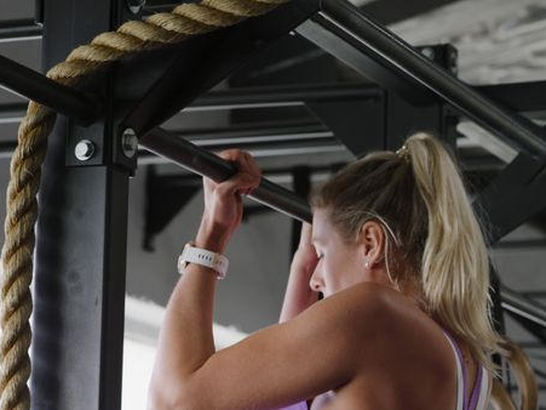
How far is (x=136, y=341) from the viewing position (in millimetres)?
4199

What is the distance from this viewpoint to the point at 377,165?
81.1 inches

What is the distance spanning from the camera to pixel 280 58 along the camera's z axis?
4360 millimetres

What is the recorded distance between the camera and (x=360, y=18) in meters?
2.16

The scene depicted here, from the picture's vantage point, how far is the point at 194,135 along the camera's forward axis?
364 cm

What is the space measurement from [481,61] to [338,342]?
2827 millimetres

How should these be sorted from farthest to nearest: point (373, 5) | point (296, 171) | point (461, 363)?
point (296, 171) > point (373, 5) > point (461, 363)

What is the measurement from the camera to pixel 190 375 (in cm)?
182

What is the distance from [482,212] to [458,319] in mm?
1060

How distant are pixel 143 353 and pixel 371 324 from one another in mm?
2455

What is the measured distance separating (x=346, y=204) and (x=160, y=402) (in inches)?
16.0

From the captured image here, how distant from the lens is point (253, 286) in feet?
15.6

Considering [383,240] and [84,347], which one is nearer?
[84,347]

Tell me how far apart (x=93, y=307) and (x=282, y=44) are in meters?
2.71

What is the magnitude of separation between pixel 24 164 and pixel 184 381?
0.34 metres

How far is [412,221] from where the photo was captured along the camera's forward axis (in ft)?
6.62

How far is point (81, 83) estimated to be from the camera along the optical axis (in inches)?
68.4

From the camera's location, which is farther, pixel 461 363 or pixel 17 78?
pixel 461 363

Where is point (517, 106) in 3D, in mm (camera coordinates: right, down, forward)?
(530, -214, 3128)

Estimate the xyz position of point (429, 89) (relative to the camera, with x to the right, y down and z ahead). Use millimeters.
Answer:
(272, -201, 2517)

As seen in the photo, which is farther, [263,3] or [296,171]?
[296,171]

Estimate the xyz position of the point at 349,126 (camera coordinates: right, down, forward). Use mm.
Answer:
(163, -167, 3091)

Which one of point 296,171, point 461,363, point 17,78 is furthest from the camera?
point 296,171
